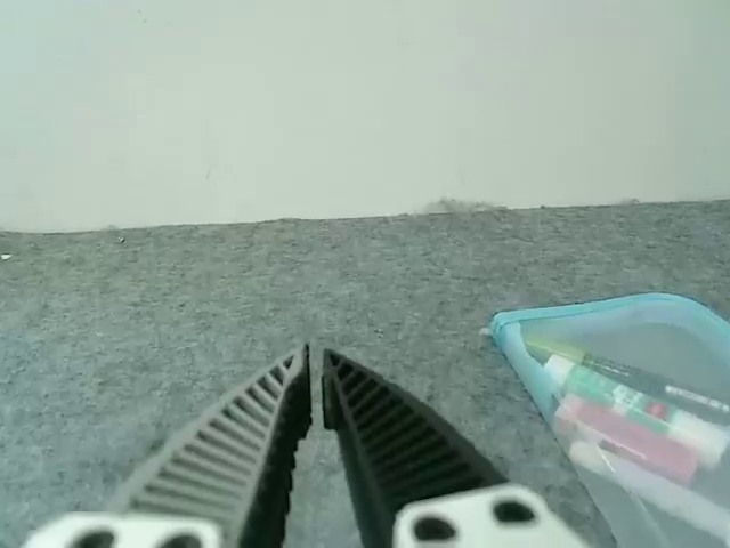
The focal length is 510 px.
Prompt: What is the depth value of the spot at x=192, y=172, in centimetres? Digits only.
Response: 40.4

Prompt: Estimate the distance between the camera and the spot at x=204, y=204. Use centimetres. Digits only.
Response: 41.3

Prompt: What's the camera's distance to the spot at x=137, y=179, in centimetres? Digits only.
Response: 40.7

